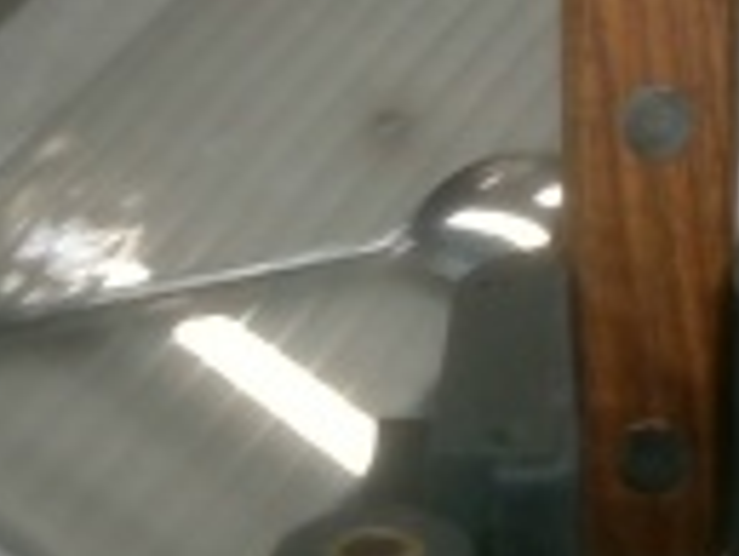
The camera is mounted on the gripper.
**Tell me how far into the scene the wooden handle at pixel 655,2 sits, measured from the camera. (in m) Return JSON.**
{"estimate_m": 0.08}

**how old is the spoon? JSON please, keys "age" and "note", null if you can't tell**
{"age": null, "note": "can't tell the spoon's age from a photo"}

**Quick one: depth of point 512,358? (in m) Return JSON.**
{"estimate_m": 0.08}

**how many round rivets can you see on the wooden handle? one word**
Two

**how far is the wooden handle at pixel 655,2 from point 226,169 in real life
(in m) Return JSON.**
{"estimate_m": 0.23}

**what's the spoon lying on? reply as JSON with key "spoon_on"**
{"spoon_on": "grey ribbed surface"}

**What's the depth of point 690,444 in this frame? (in m) Return JSON.**
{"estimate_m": 0.09}

